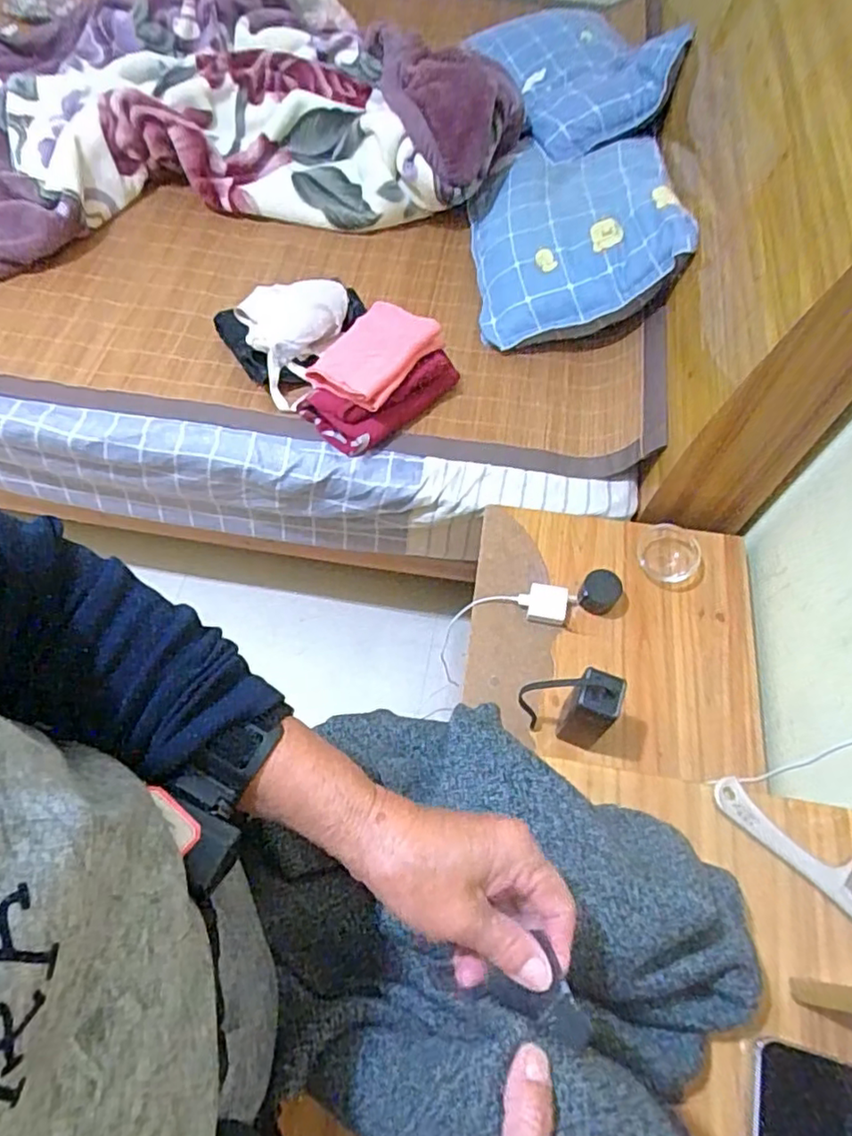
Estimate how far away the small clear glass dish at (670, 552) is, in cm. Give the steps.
Edges: (637, 556), (702, 556)
Actual size ≈ 9.7 cm
Size in the image = 702 − 637 = 65 px
Focal length ≈ 640 px
Depth = focal length × actual size ÷ size in the image = 640 × 9.7 ÷ 65 = 95.5 cm
